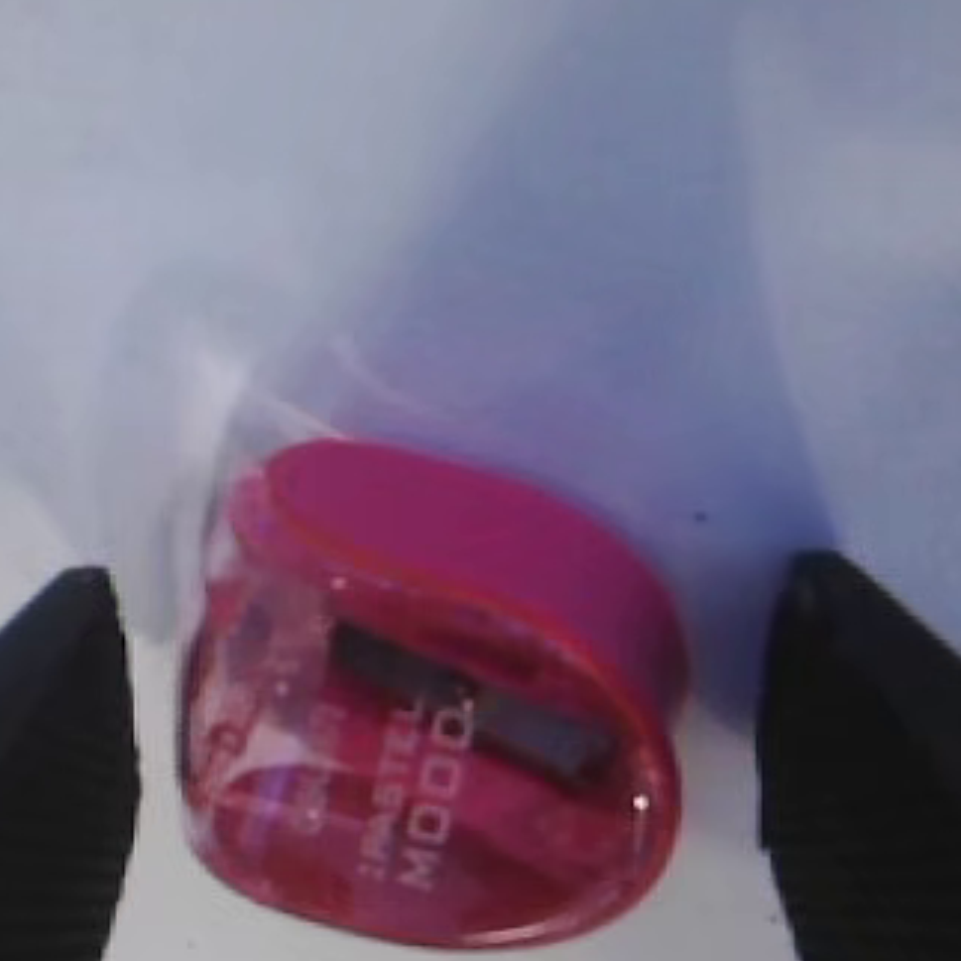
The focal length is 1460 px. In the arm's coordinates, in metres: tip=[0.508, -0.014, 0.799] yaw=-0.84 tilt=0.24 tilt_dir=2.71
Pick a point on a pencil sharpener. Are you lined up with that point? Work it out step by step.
Pencil sharpener: at (438, 664)
Going straight down, the gripper lands at: (441, 604)
Error right in the image ≈ 0.003 m
Error up in the image ≈ 0.004 m
Image right, in the arm's axes = (cos(yaw), sin(yaw)) = (cos(-0.84), sin(-0.84)) = (0.667, -0.745)
Image up, in the arm's axes = (-sin(yaw), cos(yaw)) = (0.745, 0.667)
Move = error right × image right + error up × image up = 0.003 × (0.667, -0.745) + 0.004 × (0.745, 0.667) = (0.005, 0.000) m
Target = tip + move = (0.508, -0.014) + (0.005, 0.000) = (0.513, -0.014) m
Distance to move = √(0.005² + 0.000²) = 0.005 m
Lined up (within 0.02 m)? 0.005 < 0.02, so yes
